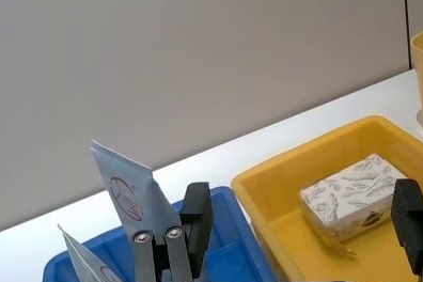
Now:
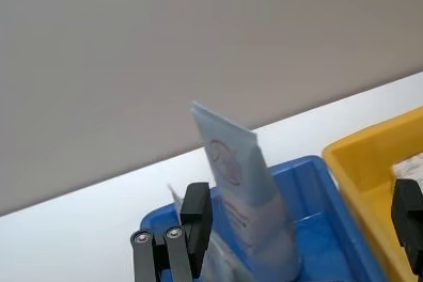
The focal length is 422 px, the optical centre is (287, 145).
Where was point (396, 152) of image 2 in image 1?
[303, 178]
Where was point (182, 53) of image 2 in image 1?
[89, 90]
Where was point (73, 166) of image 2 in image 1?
out of view
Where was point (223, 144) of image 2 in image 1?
[122, 181]
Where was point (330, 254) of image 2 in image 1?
out of view
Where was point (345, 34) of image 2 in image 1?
[255, 67]
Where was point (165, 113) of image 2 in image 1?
[73, 152]
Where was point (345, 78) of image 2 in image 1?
[258, 109]
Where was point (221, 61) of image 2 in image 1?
[131, 96]
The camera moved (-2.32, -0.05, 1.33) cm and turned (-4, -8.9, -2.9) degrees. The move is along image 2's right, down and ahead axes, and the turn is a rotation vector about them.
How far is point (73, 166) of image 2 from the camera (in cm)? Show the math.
Match in image 1: out of view, so can't triangulate
Estimated depth ≈ 52.0 cm
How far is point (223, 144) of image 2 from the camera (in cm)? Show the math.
Match in image 1: (122, 181)
Lens distortion: small
Without the rotation = (122, 181) rotated by (4, 8.9, 2.9) degrees = (193, 144)
Disparity in x = 193 − 223 = -30 px
Pixels from centre = 193 − 287 = -94 px
Depth = (focal length × move right − pixels from centre × move ahead) / disparity = (422 × (-2.32) − (-94) × 1.33) / (-30) = (-979.04 − (-125.02)) / (-30) = -854.02 / (-30) = 28.5 cm
